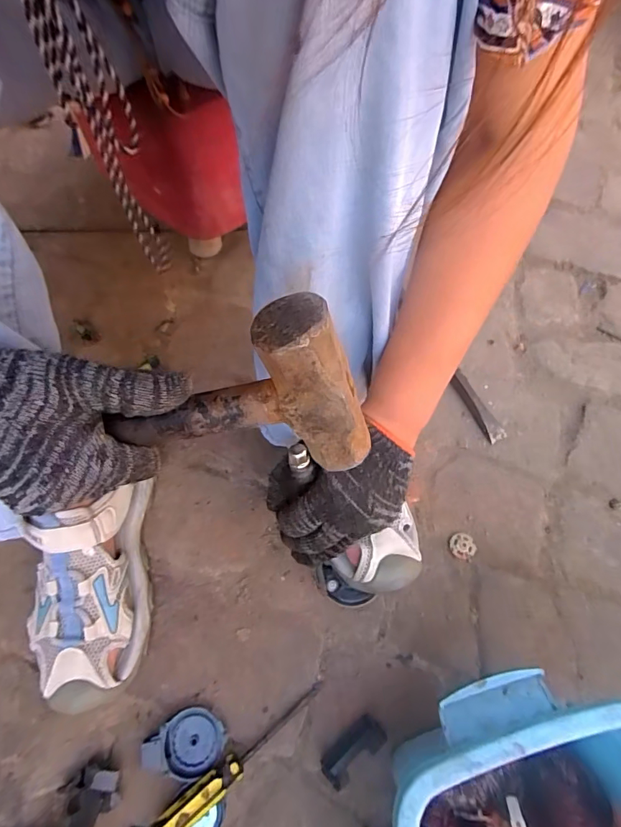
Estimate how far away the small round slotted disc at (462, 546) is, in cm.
48.4
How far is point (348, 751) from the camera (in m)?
0.40
